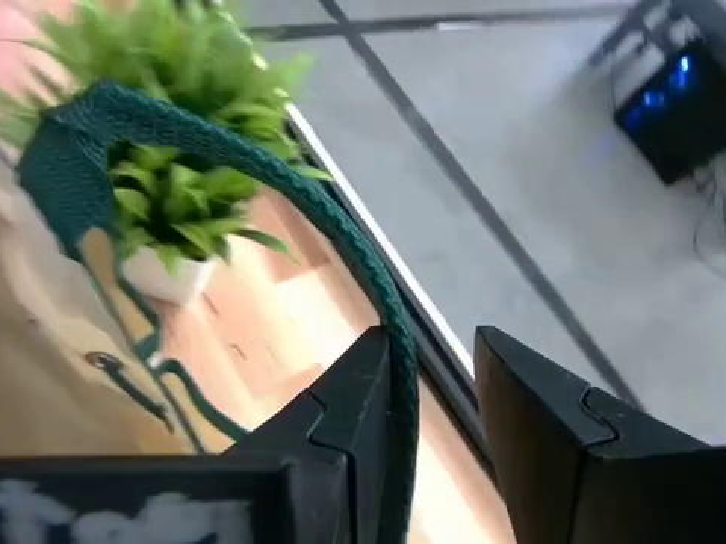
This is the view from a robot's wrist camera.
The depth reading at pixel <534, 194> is 1.81 metres.
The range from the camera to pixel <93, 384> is 0.25 metres.
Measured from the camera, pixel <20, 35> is 0.32 metres away.
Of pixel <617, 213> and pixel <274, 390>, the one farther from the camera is pixel <617, 213>.
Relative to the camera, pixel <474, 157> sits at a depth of 1.79 metres.
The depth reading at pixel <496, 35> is 2.27 metres.
